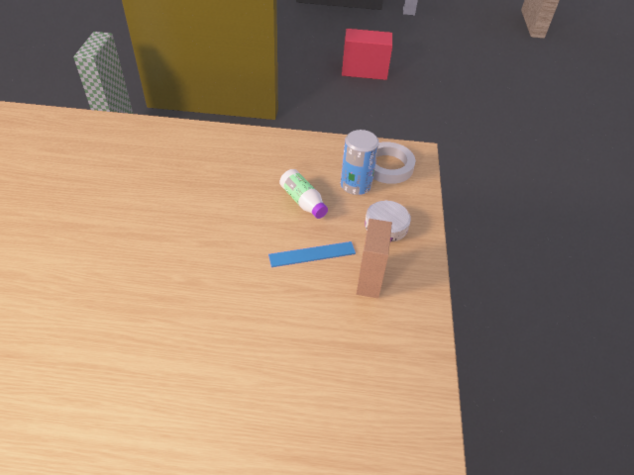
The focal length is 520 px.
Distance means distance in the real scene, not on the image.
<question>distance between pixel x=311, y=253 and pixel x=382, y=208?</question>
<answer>Approximately 17 cm</answer>
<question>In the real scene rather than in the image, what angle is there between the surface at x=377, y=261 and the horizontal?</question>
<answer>Approximately 90 deg</answer>
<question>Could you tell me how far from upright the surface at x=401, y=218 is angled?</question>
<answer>Approximately 90 deg</answer>
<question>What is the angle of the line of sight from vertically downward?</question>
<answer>Approximately 42 deg</answer>
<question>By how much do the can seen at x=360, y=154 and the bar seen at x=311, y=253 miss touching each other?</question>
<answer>Approximately 13 cm</answer>
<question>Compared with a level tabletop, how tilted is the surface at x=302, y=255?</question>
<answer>Approximately 2 deg</answer>
